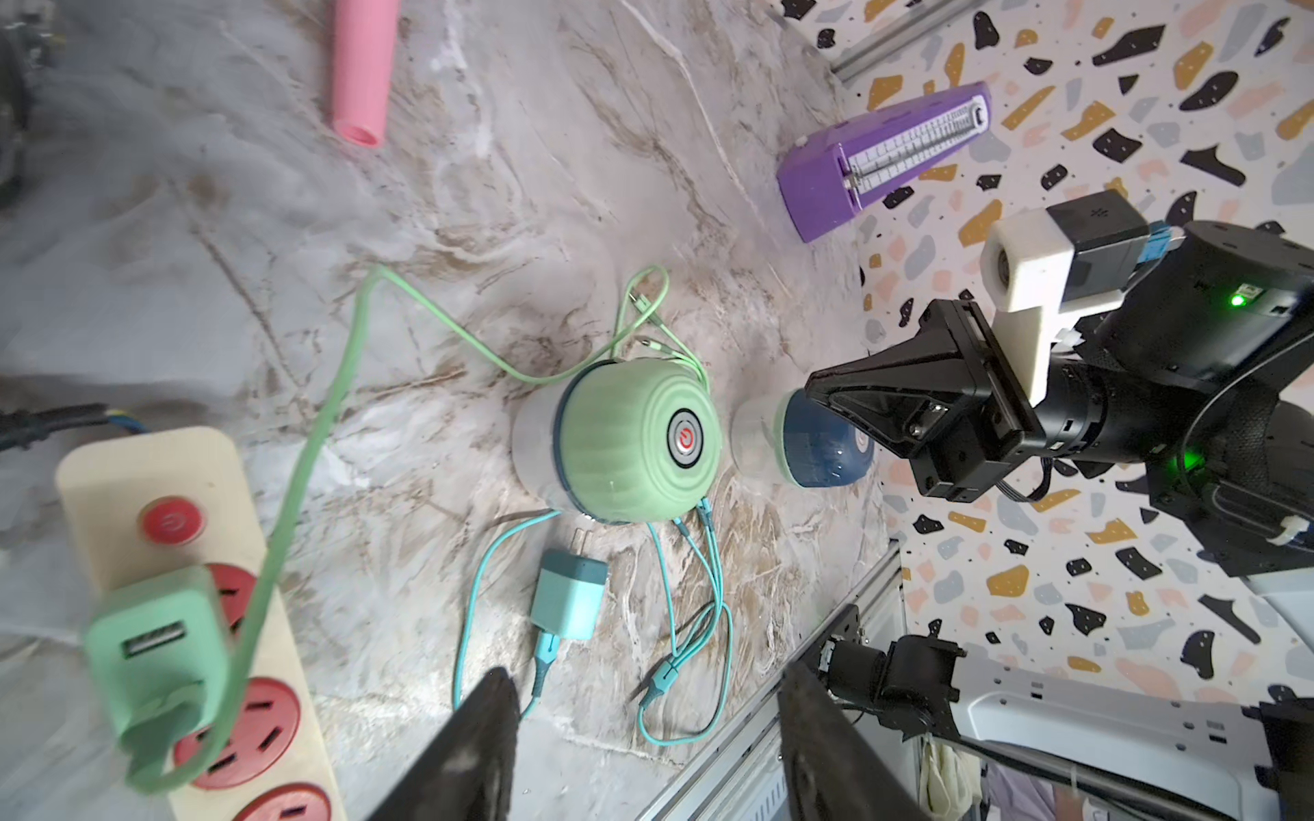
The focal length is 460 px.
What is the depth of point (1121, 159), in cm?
55.9
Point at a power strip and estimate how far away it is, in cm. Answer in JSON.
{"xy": [116, 477], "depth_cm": 16.0}
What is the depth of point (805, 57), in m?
0.629
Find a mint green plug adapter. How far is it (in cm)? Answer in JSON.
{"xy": [157, 648], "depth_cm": 13.3}
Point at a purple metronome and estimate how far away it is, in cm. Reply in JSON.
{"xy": [859, 158], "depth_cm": 51.0}
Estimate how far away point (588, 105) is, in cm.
35.1
